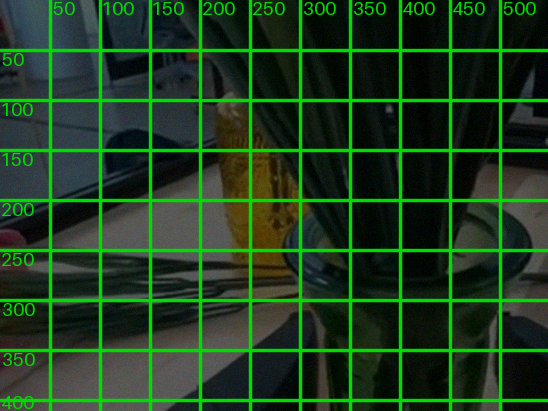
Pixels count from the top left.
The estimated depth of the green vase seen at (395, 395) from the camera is 8.6 cm.
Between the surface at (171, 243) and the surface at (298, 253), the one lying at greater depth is the surface at (171, 243).
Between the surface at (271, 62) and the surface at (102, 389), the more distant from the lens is the surface at (102, 389).
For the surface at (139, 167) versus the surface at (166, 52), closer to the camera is the surface at (139, 167).
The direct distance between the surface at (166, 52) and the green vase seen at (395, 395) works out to 592.7 cm.
